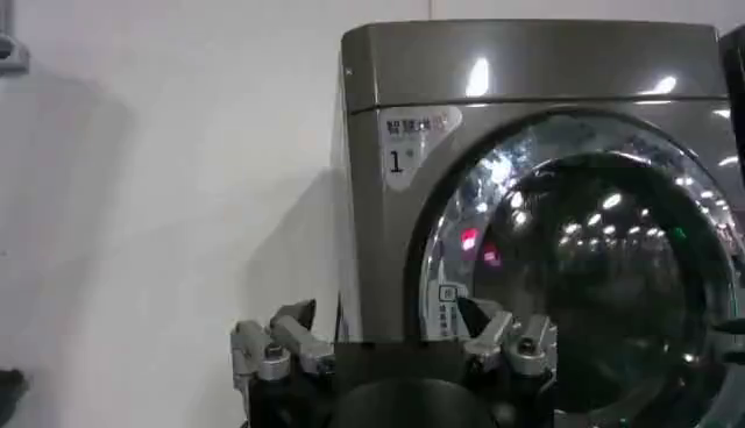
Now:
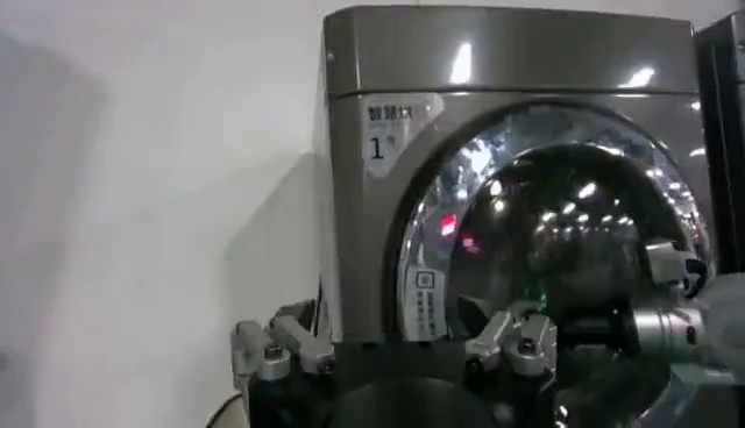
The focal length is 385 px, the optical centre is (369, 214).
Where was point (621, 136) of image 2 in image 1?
[646, 144]
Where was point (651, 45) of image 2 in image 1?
[673, 51]
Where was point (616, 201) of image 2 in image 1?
[644, 212]
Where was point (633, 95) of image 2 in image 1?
[658, 102]
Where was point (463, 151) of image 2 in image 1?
[483, 163]
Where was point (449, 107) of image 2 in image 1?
[468, 119]
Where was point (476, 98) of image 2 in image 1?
[495, 109]
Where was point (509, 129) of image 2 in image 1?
[529, 139]
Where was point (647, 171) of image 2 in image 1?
[677, 179]
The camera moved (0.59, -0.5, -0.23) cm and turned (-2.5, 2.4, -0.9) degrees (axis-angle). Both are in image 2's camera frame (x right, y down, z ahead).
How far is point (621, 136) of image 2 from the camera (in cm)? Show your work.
In image 1: (646, 144)
Lens distortion: small
Without the rotation = (646, 144) rotated by (2.5, -2.4, 0.9) degrees = (626, 133)
Shift in x = 626 − 621 = 5 px, too small to triangulate
Depth ≈ 54.1 cm
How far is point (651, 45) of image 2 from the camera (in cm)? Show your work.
In image 1: (673, 51)
Lens distortion: small
Without the rotation = (673, 51) rotated by (2.5, -2.4, 0.9) degrees = (656, 41)
Shift in x = 656 − 651 = 5 px, too small to triangulate
Depth ≈ 56.5 cm
